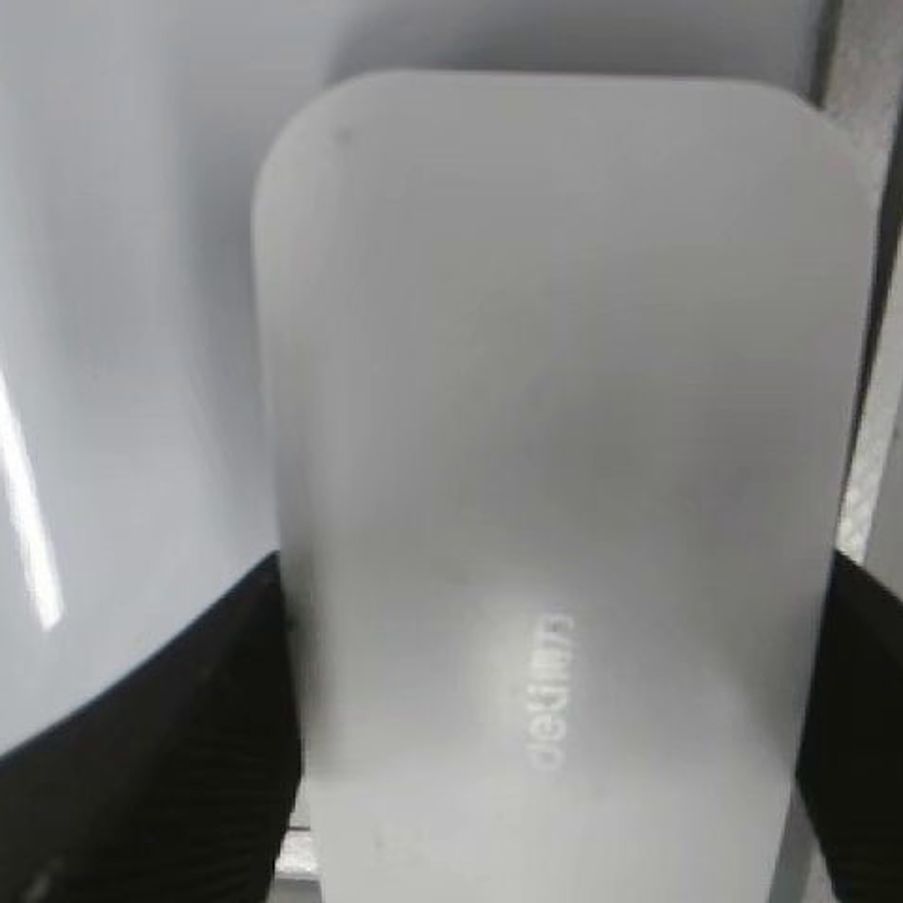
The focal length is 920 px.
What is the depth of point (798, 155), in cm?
8.9
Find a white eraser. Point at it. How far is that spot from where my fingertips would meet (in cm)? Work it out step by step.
Where the fingertips would meet: pixel (546, 610), depth ≈ 12.1 cm
White eraser: pixel (552, 377), depth ≈ 9.5 cm
Forward = object depth - fingertip depth = 9.5 - 12.1 = -2.6 cm
Right of the fingertips ≈ 0.1 cm
Down from the fingertips ≈ -3.0 cm
Straight-line distance = sqrt(forward^2 + right^2 + down^2) = sqrt((-2.6)^2 + 0.1^2 + (-3.0)^2) = 4.0 cm
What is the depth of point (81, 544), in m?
0.15
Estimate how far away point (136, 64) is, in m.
0.12
